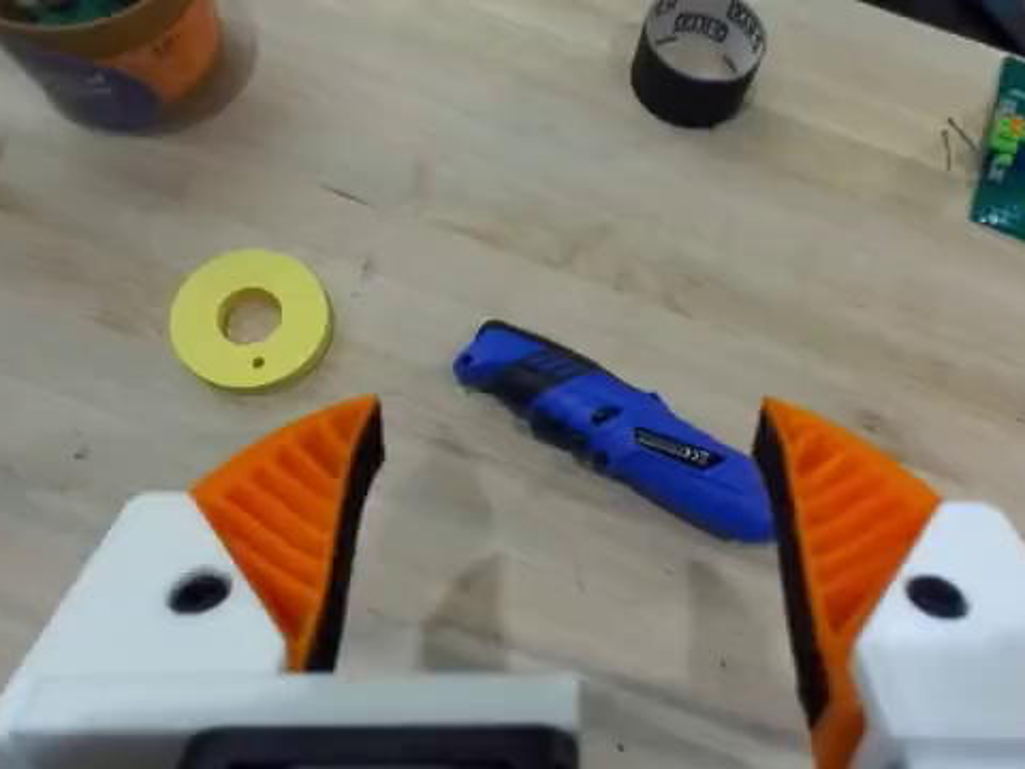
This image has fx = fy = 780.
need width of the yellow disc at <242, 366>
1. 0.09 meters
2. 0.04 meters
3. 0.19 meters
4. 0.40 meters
1
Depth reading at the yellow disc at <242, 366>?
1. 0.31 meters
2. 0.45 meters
2
